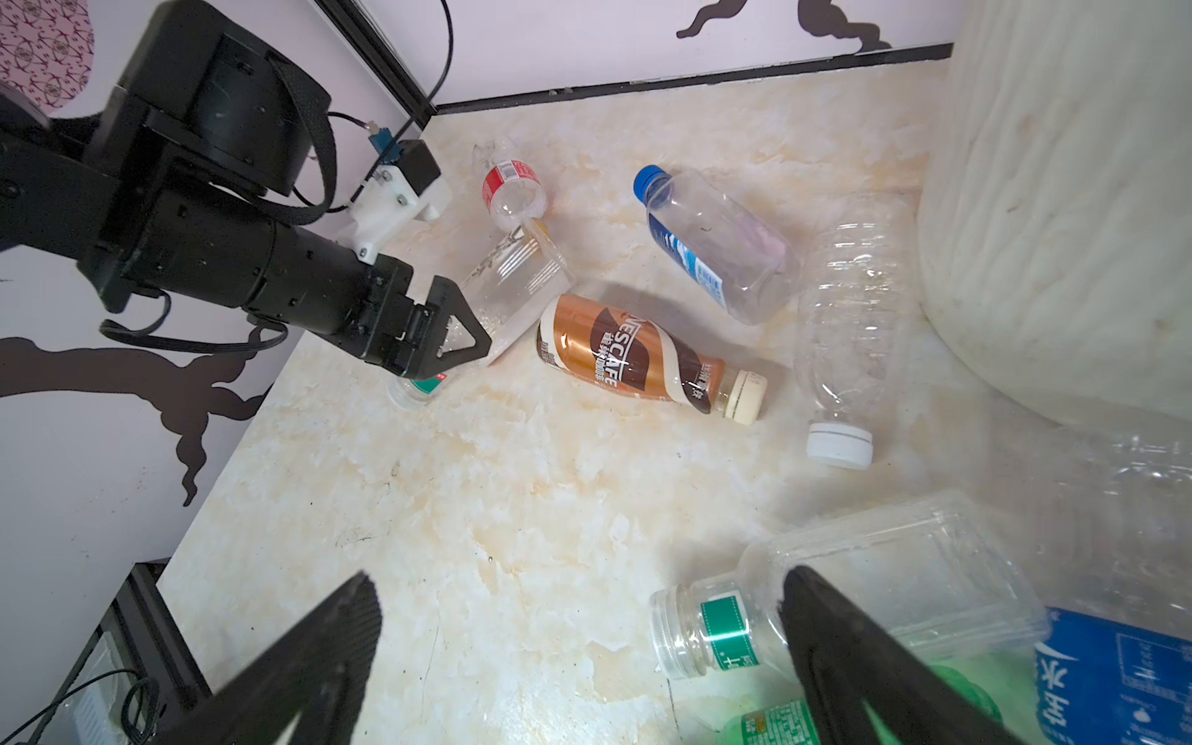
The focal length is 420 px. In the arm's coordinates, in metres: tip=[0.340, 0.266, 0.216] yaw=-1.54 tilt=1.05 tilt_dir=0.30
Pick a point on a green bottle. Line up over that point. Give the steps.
Green bottle: at (780, 717)
Spot straight below the gripper: (709, 610)
Error right in the image: about 0.026 m
Error up in the image: about -0.040 m
Image right, in the arm's axes = (cos(yaw), sin(yaw)) = (cos(-1.54), sin(-1.54)) = (0.031, -1.000)
Image up, in the arm's axes = (-sin(yaw), cos(yaw)) = (1.000, 0.031)
Move = error right * image right + error up * image up = 0.026 * (0.031, -1.000) + (-0.040) * (1.000, 0.031) = (-0.039, -0.027) m
New position = tip + move = (0.340, 0.266) + (-0.039, -0.027) = (0.301, 0.239) m
Length of the move = sqrt((-0.039)^2 + (-0.027)^2) = 0.047 m
Lined up already (within 0.02 m)? 0.047 >= 0.02, so no
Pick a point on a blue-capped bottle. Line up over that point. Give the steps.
Blue-capped bottle: at (734, 254)
Spot straight below the gripper: (709, 610)
Error right in the image: about 0.048 m
Error up in the image: about 0.197 m
Image right, in the arm's axes = (cos(yaw), sin(yaw)) = (cos(-1.54), sin(-1.54)) = (0.031, -1.000)
Image up, in the arm's axes = (-sin(yaw), cos(yaw)) = (1.000, 0.031)
Move = error right * image right + error up * image up = 0.048 * (0.031, -1.000) + 0.197 * (1.000, 0.031) = (0.198, -0.042) m
New position = tip + move = (0.340, 0.266) + (0.198, -0.042) = (0.538, 0.224) m
Length of the move = sqrt(0.198^2 + (-0.042)^2) = 0.202 m
Lined up already (within 0.02 m)? 0.202 >= 0.02, so no
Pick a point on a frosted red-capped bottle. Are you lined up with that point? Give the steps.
Frosted red-capped bottle: at (511, 187)
Spot straight below the gripper: (709, 610)
Error right in the image: about -0.140 m
Error up in the image: about 0.340 m
Image right, in the arm's axes = (cos(yaw), sin(yaw)) = (cos(-1.54), sin(-1.54)) = (0.031, -1.000)
Image up, in the arm's axes = (-sin(yaw), cos(yaw)) = (1.000, 0.031)
Move = error right * image right + error up * image up = -0.140 * (0.031, -1.000) + 0.340 * (1.000, 0.031) = (0.336, 0.151) m
New position = tip + move = (0.340, 0.266) + (0.336, 0.151) = (0.676, 0.417) m
Length of the move = sqrt(0.336^2 + 0.151^2) = 0.368 m
Lined up (within 0.02 m)? 0.368 >= 0.02, so no
